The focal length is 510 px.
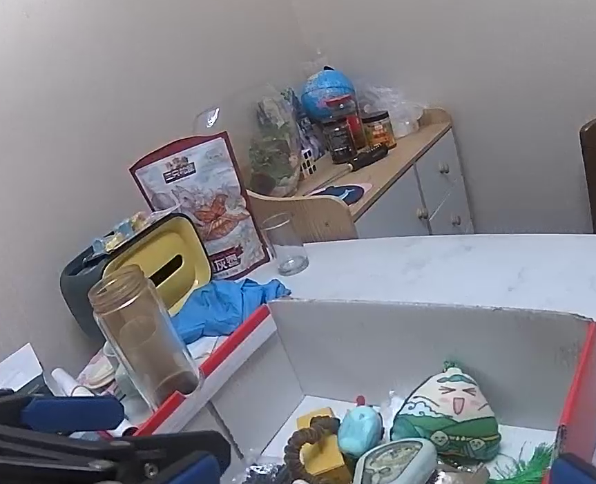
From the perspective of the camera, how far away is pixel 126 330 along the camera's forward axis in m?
0.438

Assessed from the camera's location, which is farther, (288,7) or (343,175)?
(288,7)

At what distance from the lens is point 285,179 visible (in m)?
1.028

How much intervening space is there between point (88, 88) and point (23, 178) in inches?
7.93

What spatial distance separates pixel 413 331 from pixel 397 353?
2.8cm

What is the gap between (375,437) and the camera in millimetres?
343

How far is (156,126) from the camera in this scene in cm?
94.9

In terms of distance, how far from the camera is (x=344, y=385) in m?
0.441

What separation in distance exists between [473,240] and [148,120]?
0.631m

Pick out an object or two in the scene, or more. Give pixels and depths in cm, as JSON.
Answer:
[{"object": "pale green oval gadget", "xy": [392, 471], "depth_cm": 26.5}, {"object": "green zongzi plush", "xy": [454, 413], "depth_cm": 32.2}]

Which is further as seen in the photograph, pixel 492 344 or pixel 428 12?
pixel 428 12

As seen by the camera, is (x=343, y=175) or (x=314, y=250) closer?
(x=314, y=250)

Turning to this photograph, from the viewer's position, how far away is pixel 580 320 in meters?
0.281

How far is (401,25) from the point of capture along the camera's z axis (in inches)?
47.00

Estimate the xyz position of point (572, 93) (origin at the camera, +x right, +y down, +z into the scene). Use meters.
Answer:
(0.614, -0.375, 1.049)

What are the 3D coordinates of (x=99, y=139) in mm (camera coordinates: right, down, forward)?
(-351, -190, 849)

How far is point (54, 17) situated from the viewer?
765mm

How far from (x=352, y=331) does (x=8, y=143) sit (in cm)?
63.4
